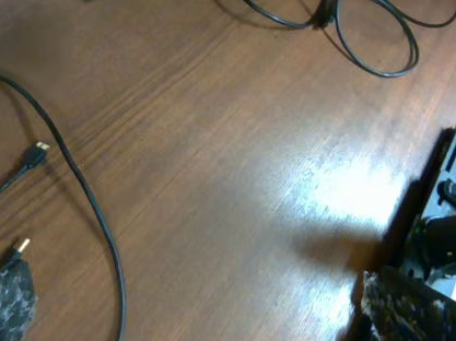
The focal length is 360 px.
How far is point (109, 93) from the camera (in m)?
0.39
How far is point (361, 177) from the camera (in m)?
0.45
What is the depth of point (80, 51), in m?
0.39
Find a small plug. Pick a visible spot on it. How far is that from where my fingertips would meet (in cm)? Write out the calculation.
Where the fingertips would meet: pixel (206, 282), depth: about 9.5 cm
Small plug: pixel (35, 154), depth: about 33.8 cm
Ahead = object depth - fingertip depth = 33.8 - 9.5 = 24.3 cm
Right of the fingertips: about -16.5 cm
Down from the fingertips: about -3.6 cm
Total distance = sqrt(ahead^2 + right^2 + down^2) = sqrt(24.3^2 + (-16.5)^2 + (-3.6)^2) = 29.6 cm
